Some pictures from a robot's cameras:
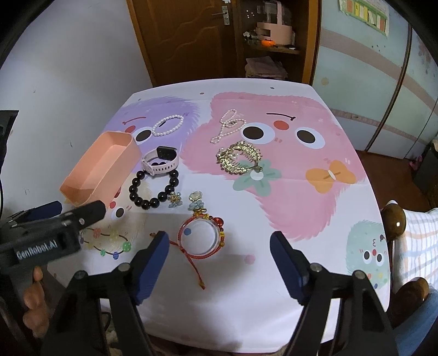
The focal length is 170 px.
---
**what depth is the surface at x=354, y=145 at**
Approximately 41.4 inches

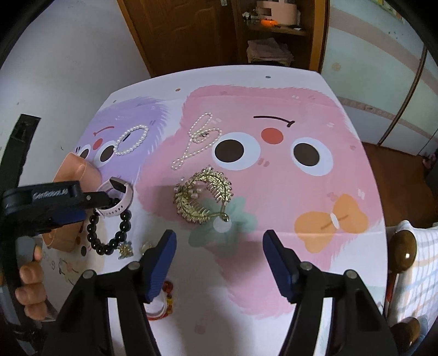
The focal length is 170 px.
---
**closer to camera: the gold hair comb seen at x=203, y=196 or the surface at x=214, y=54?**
The gold hair comb seen at x=203, y=196

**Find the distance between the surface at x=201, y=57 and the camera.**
Approximately 43.9 inches

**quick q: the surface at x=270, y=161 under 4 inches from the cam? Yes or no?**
No

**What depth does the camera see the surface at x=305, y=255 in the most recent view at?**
Approximately 6.2 inches

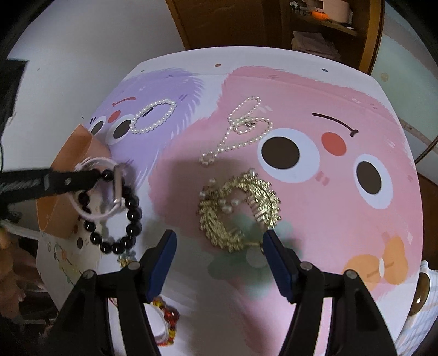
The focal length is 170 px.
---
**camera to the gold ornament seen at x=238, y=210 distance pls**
Approximately 5.8 inches

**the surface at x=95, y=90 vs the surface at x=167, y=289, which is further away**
The surface at x=95, y=90

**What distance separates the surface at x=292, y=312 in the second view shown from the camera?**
Approximately 5.2 inches

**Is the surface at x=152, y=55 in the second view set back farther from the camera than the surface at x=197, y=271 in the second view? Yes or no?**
Yes

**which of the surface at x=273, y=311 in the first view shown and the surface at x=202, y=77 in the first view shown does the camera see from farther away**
The surface at x=202, y=77 in the first view shown

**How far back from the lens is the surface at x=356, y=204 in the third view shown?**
Approximately 5.0 inches

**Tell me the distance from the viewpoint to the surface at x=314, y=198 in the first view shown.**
Approximately 9.0 inches

